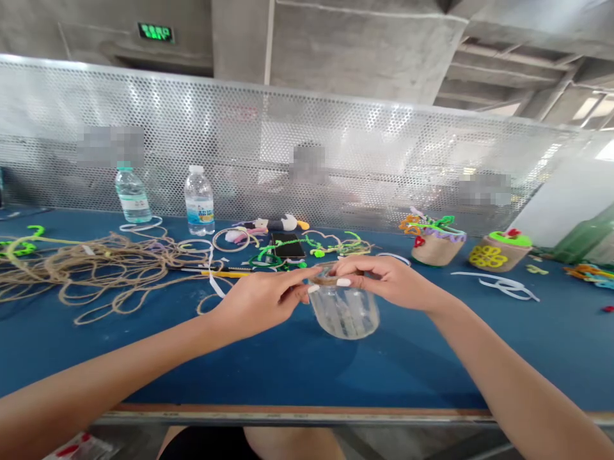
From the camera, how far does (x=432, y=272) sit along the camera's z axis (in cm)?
52.1

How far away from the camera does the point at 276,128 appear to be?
9.737ft

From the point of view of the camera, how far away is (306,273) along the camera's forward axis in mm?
230

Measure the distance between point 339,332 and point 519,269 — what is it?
67.7 centimetres

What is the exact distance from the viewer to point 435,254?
1.699 feet

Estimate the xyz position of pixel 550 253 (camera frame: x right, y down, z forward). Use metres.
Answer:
(0.861, 0.113, 0.767)

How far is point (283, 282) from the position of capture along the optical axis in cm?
20.5

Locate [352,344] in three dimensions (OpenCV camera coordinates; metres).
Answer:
(0.059, 0.202, 0.269)

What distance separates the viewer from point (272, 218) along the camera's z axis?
788mm

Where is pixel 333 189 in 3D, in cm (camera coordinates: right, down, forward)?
(12.4, -25.4, 98.2)

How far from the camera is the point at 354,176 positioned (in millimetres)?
1011

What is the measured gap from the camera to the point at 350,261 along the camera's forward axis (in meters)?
0.245

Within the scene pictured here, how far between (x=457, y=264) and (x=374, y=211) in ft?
1.281

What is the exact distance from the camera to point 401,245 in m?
0.699
